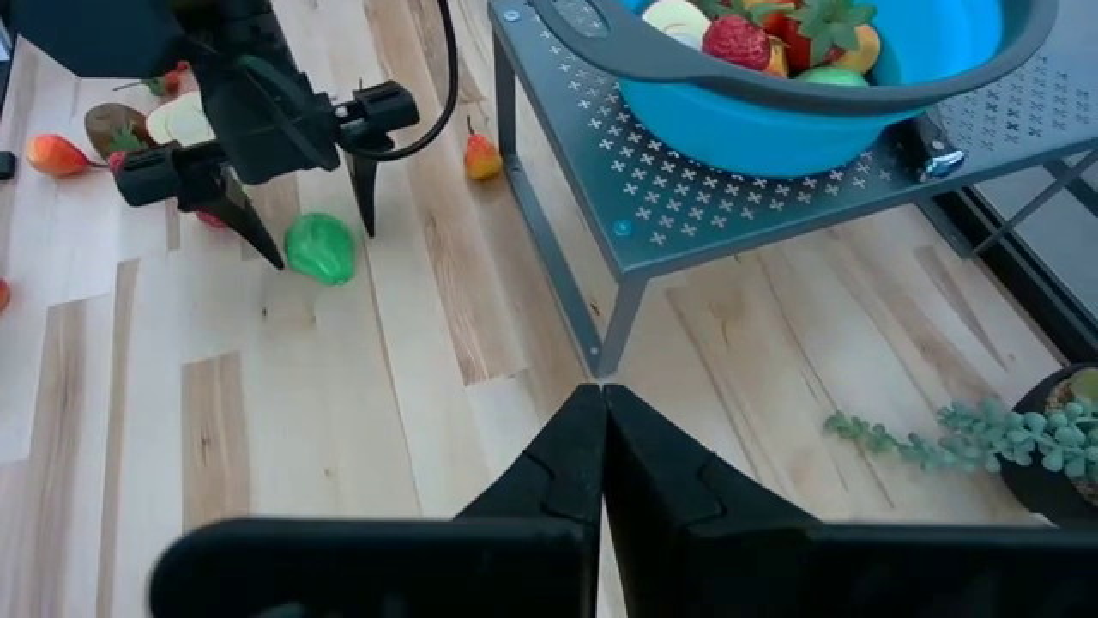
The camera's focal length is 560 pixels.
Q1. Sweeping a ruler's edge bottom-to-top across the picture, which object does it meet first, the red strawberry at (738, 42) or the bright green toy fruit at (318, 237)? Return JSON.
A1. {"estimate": "the bright green toy fruit"}

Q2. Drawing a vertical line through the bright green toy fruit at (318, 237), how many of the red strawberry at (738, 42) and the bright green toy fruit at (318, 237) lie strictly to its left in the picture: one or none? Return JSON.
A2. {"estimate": "none"}

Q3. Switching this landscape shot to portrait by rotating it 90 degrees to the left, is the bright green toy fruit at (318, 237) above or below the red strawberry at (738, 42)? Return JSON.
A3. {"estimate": "below"}

